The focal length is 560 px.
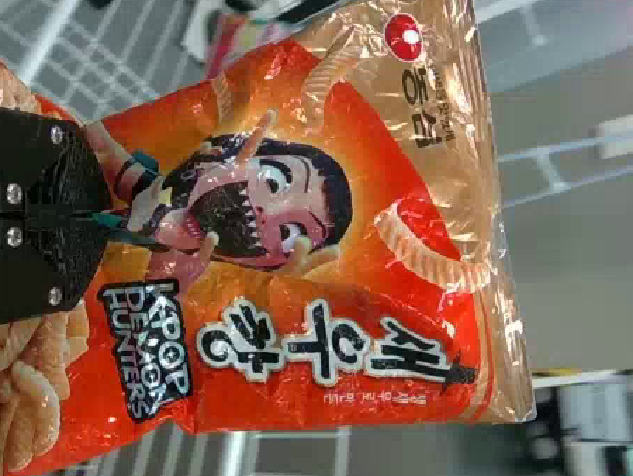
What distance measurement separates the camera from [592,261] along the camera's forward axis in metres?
1.37

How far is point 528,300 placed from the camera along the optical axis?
1538 mm

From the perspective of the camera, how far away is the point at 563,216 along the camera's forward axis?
145.0 cm

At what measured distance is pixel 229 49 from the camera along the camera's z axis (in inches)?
18.13

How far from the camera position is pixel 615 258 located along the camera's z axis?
4.398ft

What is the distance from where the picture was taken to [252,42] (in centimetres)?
46.6
